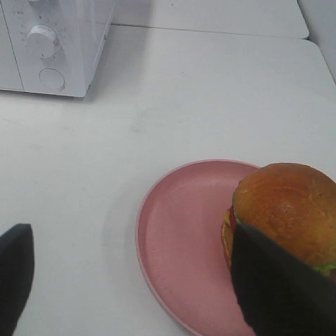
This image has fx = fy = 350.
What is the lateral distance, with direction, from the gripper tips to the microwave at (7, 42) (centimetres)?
left by 15.8
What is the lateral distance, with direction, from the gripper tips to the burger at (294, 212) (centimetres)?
right by 12.4
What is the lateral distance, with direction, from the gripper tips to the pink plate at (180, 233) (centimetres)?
right by 5.6
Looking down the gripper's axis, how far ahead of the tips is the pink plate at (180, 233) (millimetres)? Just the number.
230
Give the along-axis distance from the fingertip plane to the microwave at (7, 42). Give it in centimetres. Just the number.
39.2
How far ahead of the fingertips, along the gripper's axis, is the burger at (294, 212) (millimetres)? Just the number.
135
